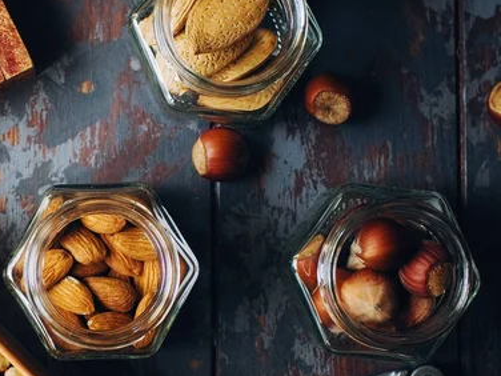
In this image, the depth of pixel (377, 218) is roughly 48 cm.
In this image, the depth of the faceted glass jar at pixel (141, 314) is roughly 48 cm.
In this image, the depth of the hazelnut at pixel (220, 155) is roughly 51 cm.
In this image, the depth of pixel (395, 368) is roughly 51 cm.
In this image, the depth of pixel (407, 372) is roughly 51 cm.
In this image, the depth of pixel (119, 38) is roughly 52 cm.
